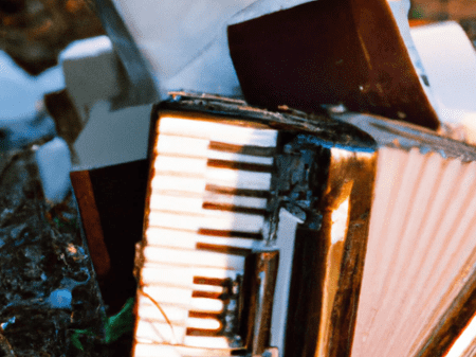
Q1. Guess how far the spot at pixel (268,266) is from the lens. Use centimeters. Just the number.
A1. 62.9

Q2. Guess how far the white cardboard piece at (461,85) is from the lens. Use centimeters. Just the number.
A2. 82.5

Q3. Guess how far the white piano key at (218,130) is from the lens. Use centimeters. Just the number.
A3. 64.1

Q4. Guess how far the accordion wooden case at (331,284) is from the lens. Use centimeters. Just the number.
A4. 59.7

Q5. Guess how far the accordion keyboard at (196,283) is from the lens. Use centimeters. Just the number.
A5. 65.9

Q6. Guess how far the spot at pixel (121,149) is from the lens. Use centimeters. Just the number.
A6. 79.2

